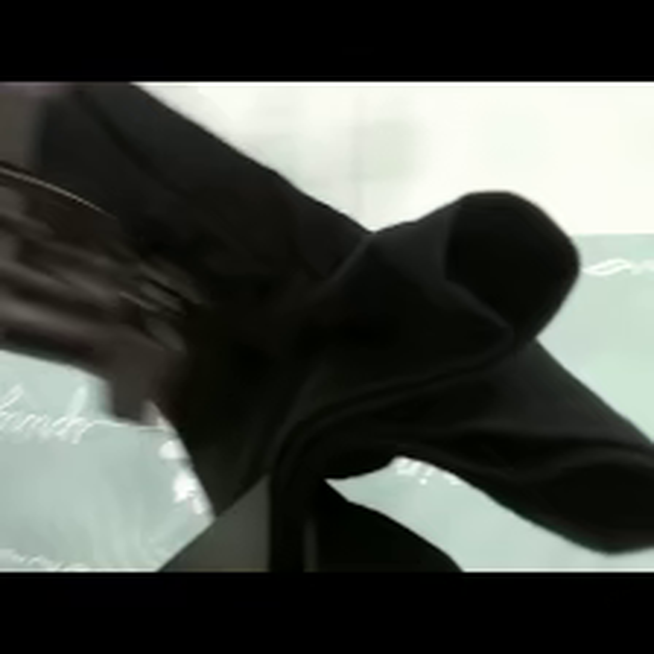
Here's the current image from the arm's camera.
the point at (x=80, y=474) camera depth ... 52 cm
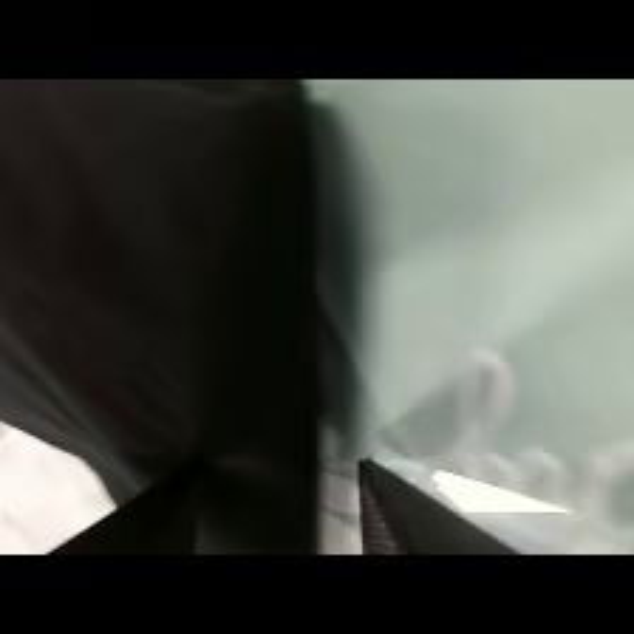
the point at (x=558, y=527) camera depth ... 14 cm
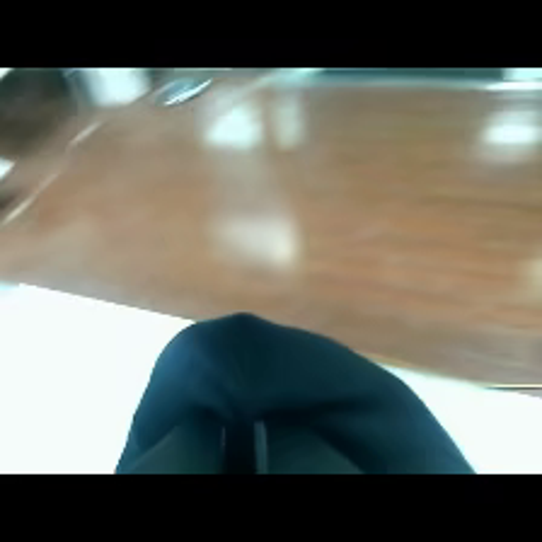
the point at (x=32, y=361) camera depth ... 81 cm
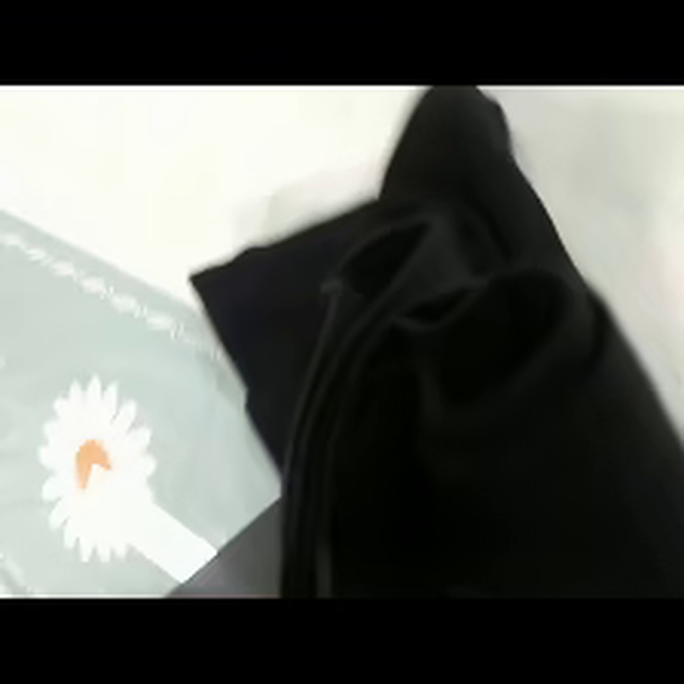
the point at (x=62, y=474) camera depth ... 52 cm
